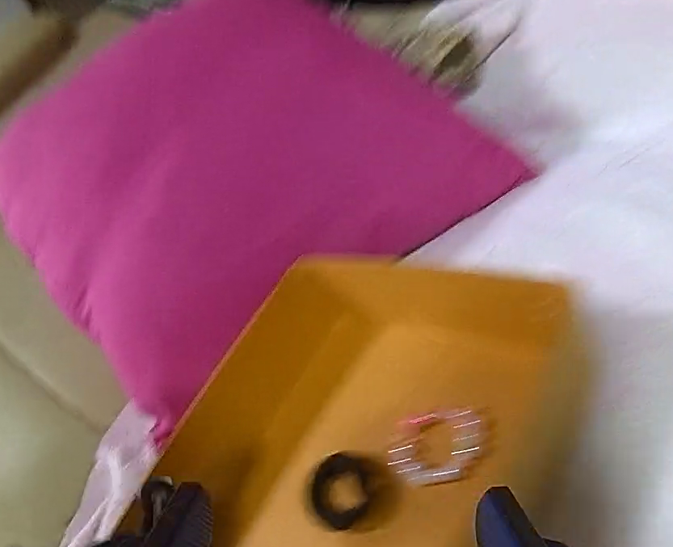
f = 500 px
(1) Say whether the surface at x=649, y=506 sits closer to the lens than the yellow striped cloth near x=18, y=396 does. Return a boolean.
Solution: Not in frame
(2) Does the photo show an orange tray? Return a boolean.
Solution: True
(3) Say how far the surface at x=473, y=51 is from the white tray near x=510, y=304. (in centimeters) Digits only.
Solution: Not found
